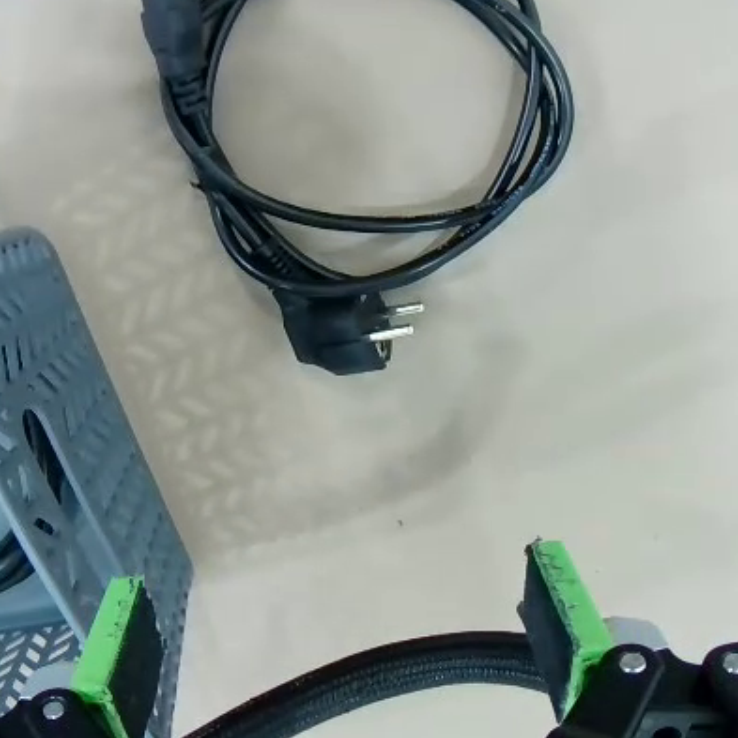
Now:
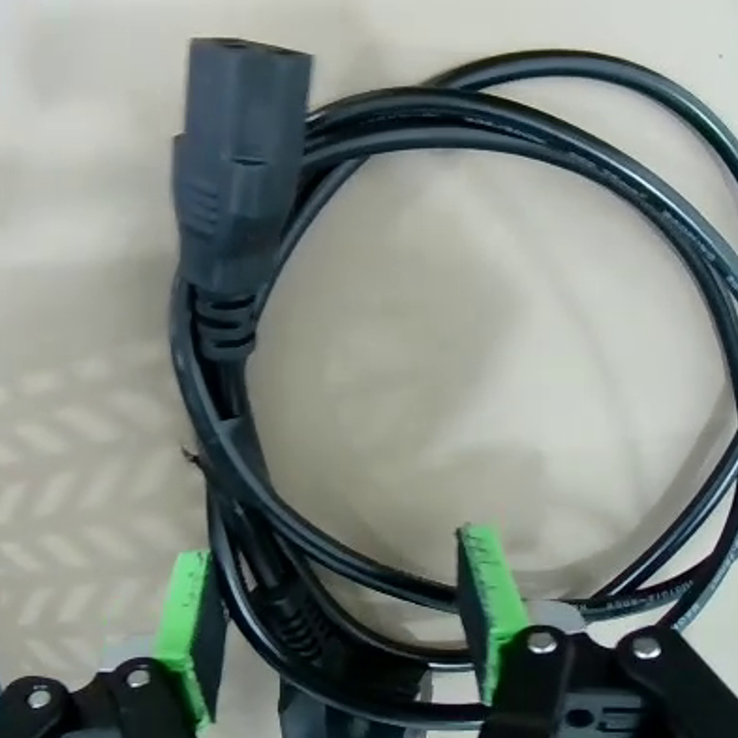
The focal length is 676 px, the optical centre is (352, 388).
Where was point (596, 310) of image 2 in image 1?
[415, 43]
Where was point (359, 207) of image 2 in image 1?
[260, 25]
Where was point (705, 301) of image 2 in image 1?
[490, 21]
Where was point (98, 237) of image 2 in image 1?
[125, 81]
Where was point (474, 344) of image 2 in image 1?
[345, 80]
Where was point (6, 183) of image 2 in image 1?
[67, 68]
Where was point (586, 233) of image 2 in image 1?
[395, 2]
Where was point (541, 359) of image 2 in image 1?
[390, 79]
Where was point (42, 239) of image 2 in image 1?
[94, 91]
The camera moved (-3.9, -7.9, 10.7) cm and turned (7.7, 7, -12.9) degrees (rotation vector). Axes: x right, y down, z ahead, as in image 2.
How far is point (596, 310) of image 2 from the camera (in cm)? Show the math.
Match in image 1: (415, 43)
Lens distortion: too large to triangulate
Depth by eye ≈ 15.6 cm
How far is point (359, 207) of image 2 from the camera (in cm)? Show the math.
Match in image 1: (260, 25)
Lens distortion: too large to triangulate
Depth by eye ≈ 14.5 cm
